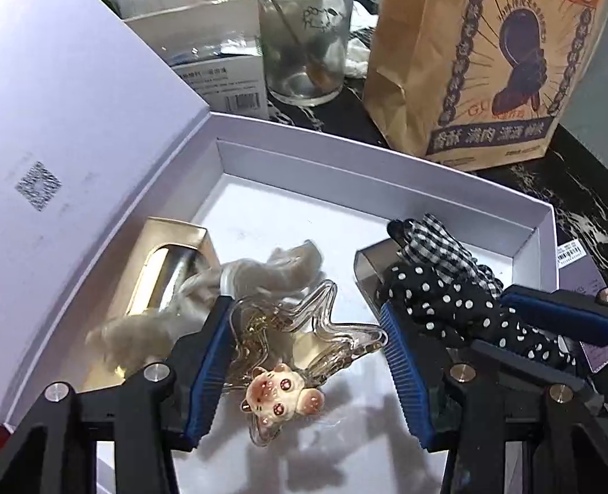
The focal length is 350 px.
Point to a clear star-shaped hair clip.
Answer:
(308, 337)

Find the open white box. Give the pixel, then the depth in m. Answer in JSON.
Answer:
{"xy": [530, 228], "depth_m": 0.182}

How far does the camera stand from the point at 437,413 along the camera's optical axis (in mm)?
70

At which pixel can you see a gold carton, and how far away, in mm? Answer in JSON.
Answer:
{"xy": [171, 268], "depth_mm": 162}

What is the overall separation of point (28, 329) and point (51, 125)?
0.333 ft

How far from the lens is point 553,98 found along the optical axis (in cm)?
20.3

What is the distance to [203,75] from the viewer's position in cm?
23.2

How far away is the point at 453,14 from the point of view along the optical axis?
0.457 ft

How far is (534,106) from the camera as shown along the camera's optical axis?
0.676 ft

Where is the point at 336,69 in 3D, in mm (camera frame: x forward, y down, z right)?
(299, -166, 31)

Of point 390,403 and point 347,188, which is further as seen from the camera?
point 347,188

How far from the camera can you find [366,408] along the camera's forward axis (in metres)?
0.167

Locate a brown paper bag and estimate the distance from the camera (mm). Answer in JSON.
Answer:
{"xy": [496, 17], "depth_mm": 144}

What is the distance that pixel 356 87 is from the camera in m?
0.313

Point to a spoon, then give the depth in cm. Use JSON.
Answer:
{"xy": [302, 46], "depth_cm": 29.4}

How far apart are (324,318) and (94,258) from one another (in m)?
0.116

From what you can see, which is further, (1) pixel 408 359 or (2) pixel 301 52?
(2) pixel 301 52

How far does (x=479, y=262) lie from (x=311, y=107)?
197 mm

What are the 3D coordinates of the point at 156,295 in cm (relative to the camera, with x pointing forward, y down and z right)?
(15.5, 2.4, -6.9)

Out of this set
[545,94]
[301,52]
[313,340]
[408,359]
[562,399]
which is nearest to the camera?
[562,399]

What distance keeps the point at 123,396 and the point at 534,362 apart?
0.121 m

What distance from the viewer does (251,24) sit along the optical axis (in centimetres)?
23.0
